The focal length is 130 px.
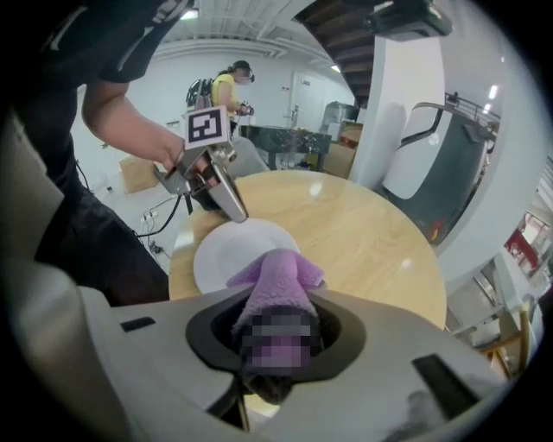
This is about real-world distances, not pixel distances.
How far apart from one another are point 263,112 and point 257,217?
319.3 cm

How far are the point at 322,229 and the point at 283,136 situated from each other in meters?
0.66

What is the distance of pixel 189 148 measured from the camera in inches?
6.42

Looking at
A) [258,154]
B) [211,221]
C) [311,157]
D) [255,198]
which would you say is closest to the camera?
[211,221]

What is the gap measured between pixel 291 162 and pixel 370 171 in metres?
0.79

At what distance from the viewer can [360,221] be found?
0.899 ft

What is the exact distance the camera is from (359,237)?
0.23m

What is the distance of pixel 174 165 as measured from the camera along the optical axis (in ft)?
0.57

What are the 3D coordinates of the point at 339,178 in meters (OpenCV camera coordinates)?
(0.235, -0.153, 0.462)

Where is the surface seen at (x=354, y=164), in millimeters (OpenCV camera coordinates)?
(609, -425, 905)

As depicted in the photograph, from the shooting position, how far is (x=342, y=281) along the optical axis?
0.17 m

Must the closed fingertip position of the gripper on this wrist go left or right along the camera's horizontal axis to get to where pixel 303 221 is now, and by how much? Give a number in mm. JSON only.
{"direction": "right", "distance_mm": 60}

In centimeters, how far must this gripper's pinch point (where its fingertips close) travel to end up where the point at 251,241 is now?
11.3

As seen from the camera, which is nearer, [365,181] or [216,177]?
[216,177]

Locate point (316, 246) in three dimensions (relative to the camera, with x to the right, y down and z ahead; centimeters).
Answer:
(6.7, 4.8, 21.6)

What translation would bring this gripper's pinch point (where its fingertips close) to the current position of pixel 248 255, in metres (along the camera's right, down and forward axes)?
(-0.038, 0.004, 0.087)

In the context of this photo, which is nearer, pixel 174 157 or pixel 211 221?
pixel 174 157

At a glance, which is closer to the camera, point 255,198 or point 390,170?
point 255,198

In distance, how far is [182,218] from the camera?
1.24m

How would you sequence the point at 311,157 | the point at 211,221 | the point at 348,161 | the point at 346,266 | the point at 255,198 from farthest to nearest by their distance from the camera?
the point at 311,157 → the point at 348,161 → the point at 255,198 → the point at 211,221 → the point at 346,266

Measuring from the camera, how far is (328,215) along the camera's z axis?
28.4cm

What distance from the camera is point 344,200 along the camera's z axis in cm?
33.8

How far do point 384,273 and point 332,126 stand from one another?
5.754ft

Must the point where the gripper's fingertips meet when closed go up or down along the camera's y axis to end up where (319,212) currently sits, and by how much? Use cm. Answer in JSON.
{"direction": "up", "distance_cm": 6.5}

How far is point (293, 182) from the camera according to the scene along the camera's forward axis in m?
0.40

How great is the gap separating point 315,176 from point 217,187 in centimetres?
35.9

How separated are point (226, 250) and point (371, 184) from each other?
1.31 metres
